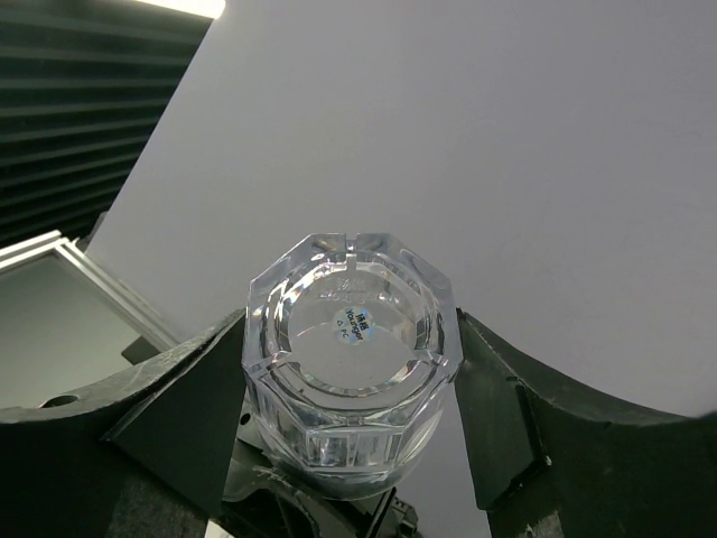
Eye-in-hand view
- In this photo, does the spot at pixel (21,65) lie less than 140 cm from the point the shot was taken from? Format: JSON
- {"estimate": false}
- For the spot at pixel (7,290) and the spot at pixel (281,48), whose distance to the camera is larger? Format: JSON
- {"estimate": "spot at pixel (7,290)"}
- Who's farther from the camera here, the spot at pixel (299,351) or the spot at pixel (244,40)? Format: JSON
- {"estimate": "spot at pixel (244,40)"}
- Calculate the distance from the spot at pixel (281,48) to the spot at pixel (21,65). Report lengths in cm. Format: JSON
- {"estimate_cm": 217.4}
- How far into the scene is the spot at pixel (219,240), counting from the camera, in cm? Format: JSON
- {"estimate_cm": 68.4}
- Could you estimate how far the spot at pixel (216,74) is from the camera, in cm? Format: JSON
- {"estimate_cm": 58.7}
